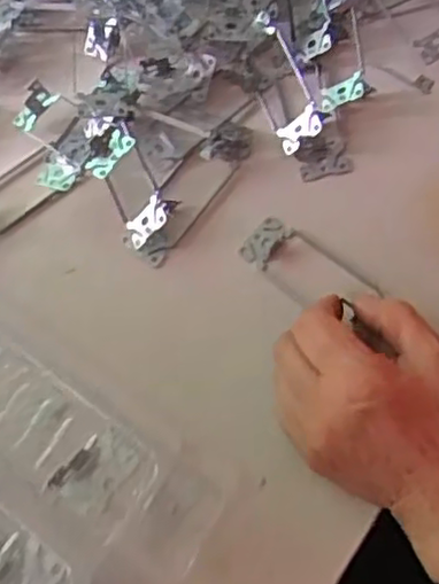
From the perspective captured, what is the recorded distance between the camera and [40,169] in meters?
0.517

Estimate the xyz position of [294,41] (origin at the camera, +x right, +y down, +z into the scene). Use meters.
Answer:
(0.055, -0.184, 0.541)

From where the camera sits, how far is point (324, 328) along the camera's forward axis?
407mm

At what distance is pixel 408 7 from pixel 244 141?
0.538 ft

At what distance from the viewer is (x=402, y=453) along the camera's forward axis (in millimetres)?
388

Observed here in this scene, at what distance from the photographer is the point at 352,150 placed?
1.669 ft

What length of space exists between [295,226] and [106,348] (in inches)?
5.58

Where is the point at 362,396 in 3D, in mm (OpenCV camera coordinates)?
(71, 51, 386)

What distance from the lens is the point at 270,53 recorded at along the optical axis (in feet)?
1.772

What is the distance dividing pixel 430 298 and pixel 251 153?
0.155 metres

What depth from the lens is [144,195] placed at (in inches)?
20.10

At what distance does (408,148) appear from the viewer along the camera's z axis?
508 millimetres

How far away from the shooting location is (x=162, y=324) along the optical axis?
1.551ft

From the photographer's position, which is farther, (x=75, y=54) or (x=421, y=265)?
(x=75, y=54)

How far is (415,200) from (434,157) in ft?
0.119

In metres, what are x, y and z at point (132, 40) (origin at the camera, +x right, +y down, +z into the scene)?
(-0.064, -0.185, 0.550)

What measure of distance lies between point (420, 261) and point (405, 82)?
0.442ft

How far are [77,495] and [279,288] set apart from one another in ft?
0.596

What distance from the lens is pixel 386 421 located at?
0.382m

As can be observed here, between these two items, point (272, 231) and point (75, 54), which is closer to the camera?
point (272, 231)
